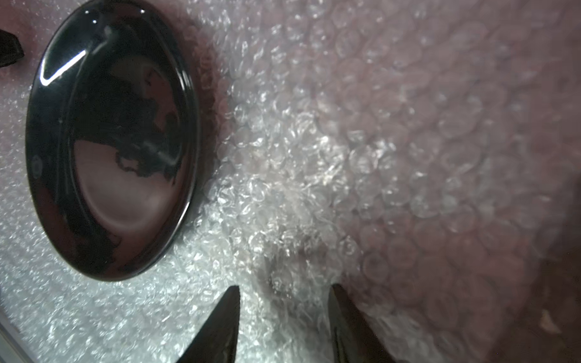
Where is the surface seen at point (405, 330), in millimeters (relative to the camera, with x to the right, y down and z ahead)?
(46, 56, 90)

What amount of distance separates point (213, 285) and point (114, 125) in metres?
0.113

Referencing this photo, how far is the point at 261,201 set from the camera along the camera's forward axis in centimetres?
10.9

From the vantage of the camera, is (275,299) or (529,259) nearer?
(529,259)

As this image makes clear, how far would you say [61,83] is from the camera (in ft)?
0.443

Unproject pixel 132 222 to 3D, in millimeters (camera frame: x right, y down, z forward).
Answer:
(-99, 24, 131)

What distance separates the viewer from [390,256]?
9.1 cm

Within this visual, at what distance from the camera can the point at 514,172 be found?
0.078 meters

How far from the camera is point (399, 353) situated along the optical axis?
0.300ft

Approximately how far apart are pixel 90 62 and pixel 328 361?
0.683 ft

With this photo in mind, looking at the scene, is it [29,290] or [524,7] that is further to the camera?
[29,290]

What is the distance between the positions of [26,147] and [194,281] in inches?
6.01

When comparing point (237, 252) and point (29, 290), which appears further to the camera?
point (29, 290)

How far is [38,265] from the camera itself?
17.5 centimetres

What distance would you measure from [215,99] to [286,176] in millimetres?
57

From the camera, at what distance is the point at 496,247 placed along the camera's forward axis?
0.081 meters

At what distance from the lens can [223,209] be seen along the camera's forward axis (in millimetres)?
116

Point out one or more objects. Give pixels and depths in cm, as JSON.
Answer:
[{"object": "plate", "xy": [110, 135], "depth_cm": 13.4}]
